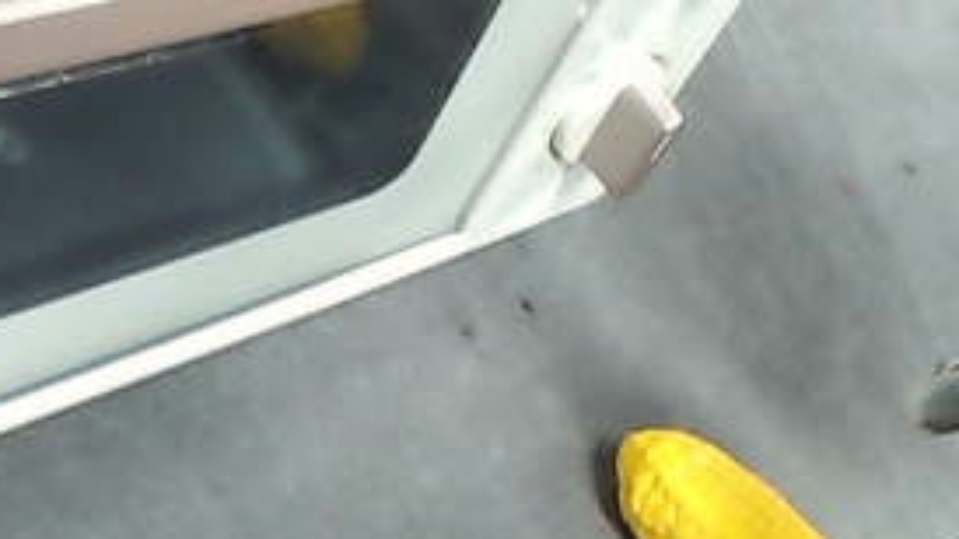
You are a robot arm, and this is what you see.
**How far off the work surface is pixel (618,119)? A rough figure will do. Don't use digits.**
Nine centimetres.

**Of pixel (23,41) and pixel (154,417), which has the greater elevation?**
Pixel (23,41).

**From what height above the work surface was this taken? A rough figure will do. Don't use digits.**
Thirty-four centimetres.

